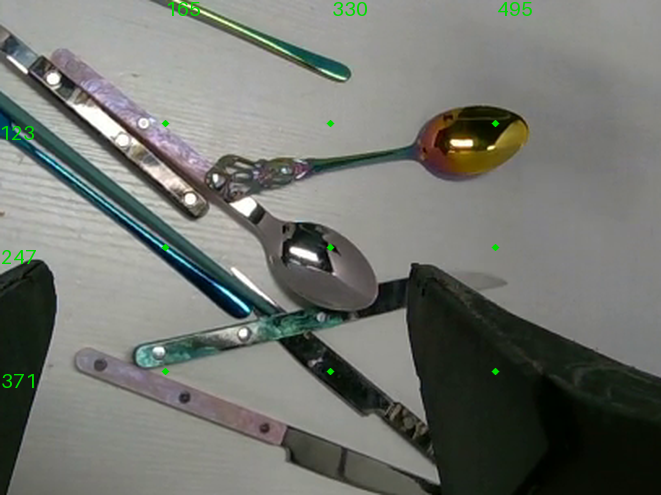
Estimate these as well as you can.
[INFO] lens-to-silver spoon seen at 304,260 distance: 33.8 cm
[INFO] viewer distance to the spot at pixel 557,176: 44.4 cm
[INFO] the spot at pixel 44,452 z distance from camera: 29.7 cm
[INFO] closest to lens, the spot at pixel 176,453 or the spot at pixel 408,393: the spot at pixel 176,453
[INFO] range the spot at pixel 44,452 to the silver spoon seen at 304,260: 15.9 cm
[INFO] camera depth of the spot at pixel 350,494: 36.4 cm
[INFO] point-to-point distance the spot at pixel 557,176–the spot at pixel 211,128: 23.9 cm
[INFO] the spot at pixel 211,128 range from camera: 34.3 cm
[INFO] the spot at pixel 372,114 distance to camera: 38.6 cm
